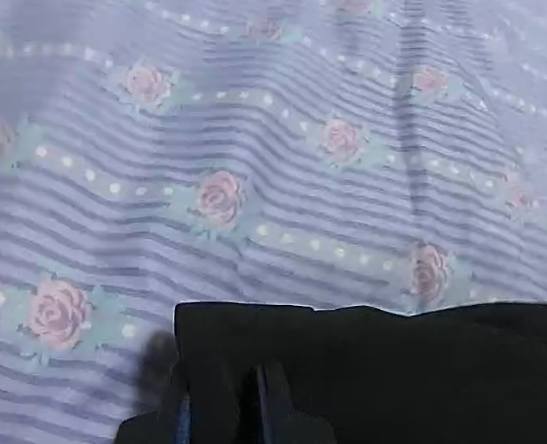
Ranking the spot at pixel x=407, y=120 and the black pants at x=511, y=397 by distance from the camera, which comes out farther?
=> spot at pixel x=407, y=120
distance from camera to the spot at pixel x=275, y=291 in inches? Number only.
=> 6.1
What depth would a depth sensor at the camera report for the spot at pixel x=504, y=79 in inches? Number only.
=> 11.1
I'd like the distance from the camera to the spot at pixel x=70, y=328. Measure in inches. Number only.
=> 5.0
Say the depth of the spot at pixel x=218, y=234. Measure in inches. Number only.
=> 6.2
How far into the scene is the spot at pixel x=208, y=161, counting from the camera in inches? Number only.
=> 6.8
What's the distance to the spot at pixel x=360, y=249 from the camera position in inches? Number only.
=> 6.8
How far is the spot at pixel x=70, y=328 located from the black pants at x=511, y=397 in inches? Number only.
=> 5.2
